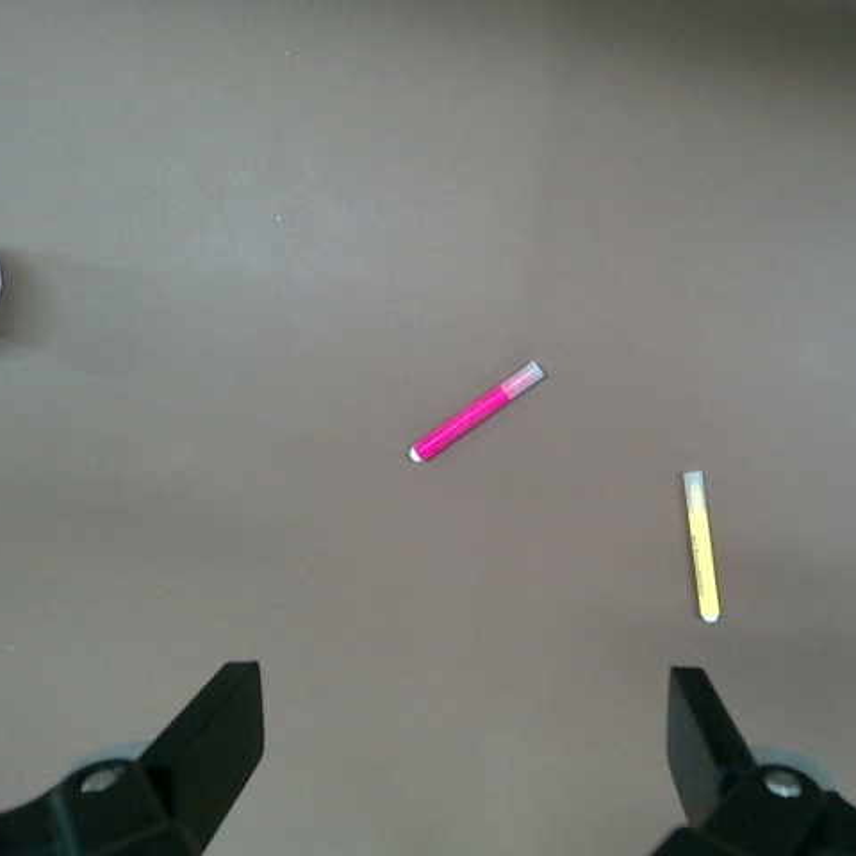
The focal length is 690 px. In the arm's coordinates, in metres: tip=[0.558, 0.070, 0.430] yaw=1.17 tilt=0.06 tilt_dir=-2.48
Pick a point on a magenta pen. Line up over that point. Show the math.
Magenta pen: pixel (507, 391)
Where the gripper would land: (528, 455)
Gap right in the image ≈ -0.017 m
Gap up in the image ≈ 0.056 m
Image right, in the arm's axes = (cos(yaw), sin(yaw)) = (cos(1.17), sin(1.17)) = (0.390, 0.921)
Image up, in the arm's axes = (-sin(yaw), cos(yaw)) = (-0.921, 0.390)
Move = gap right × image right + gap up × image up = -0.017 × (0.390, 0.921) + 0.056 × (-0.921, 0.390) = (-0.058, 0.006) m
New position = tip + move = (0.558, 0.070) + (-0.058, 0.006) = (0.500, 0.076) m
Length of the move = √((-0.058)² + 0.006²) = 0.058 m
Lined up to begin with (within 0.02 m)? 0.058 ≥ 0.02, so no
